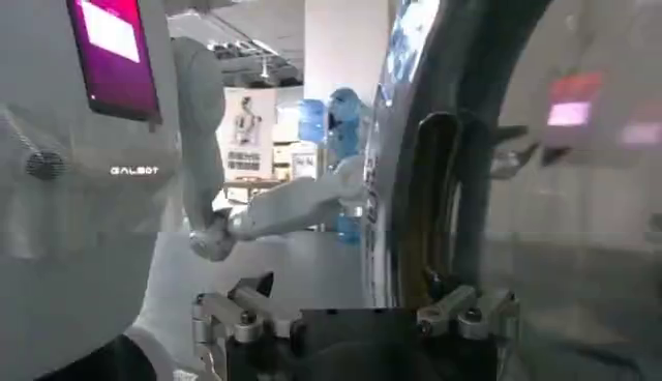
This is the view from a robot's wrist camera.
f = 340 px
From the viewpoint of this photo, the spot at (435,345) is 4.8 inches away.
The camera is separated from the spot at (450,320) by 5.1 inches.
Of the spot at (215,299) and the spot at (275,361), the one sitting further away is the spot at (215,299).
